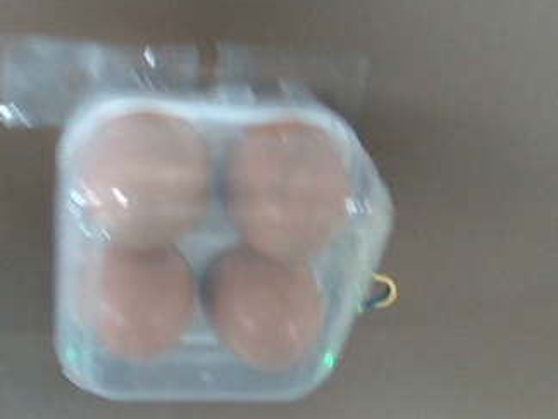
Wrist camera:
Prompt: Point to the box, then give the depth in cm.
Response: (204, 256), 23.8 cm

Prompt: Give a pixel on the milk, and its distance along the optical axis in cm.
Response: Can't see any milk

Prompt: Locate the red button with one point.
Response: Not in this picture

